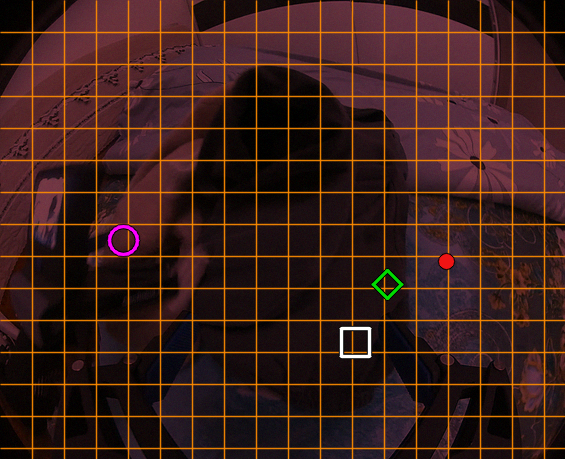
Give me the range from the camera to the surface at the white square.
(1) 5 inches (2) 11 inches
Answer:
1
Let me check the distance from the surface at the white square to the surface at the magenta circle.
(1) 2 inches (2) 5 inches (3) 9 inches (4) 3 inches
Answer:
3
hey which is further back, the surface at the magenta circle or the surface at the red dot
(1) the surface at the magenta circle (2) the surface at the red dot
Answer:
2
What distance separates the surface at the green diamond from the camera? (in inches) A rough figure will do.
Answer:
7 inches
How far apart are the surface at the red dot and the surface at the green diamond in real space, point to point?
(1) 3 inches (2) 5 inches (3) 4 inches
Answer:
2
